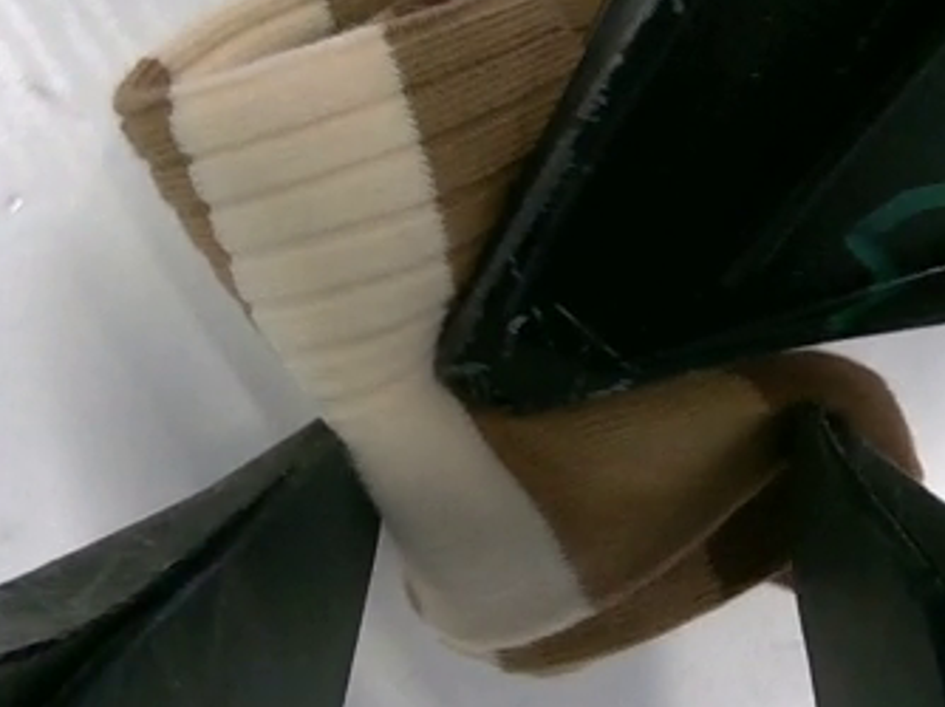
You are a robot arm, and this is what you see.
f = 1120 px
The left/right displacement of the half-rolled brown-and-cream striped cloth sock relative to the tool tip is one inch to the left.
